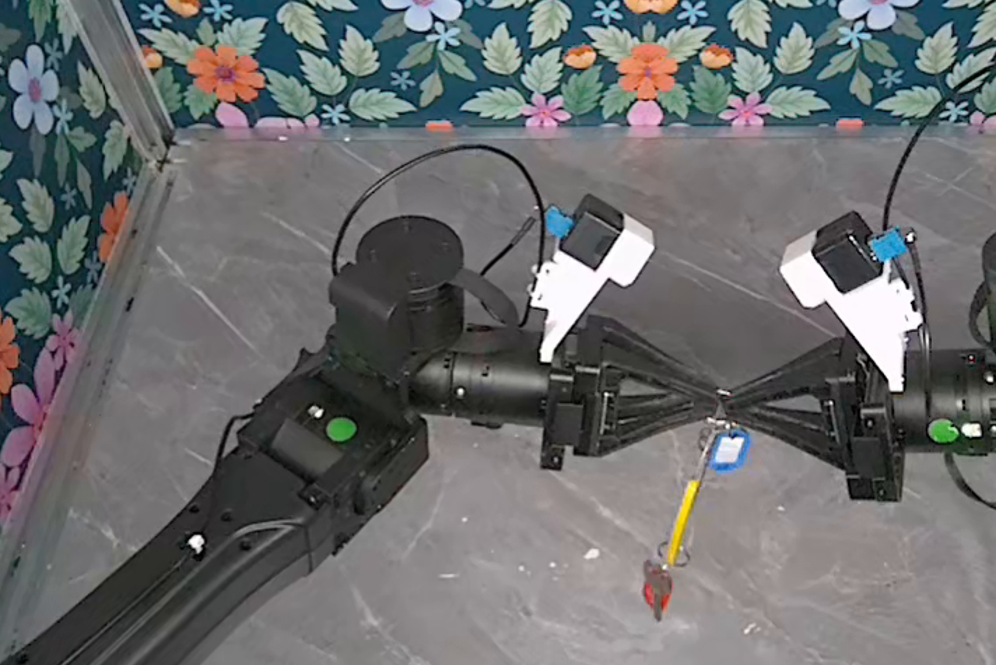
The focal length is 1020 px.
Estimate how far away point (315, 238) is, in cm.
113.6
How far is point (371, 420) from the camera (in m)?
0.568
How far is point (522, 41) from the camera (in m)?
1.170
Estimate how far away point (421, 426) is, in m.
0.563
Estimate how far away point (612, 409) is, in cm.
59.1
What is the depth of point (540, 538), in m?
0.921
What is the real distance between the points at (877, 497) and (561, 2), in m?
0.727
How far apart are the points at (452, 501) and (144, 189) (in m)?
0.591
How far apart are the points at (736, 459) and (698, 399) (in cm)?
8.2
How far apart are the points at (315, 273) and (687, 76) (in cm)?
48.2
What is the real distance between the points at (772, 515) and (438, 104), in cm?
62.0
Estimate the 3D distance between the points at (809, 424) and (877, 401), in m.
0.082
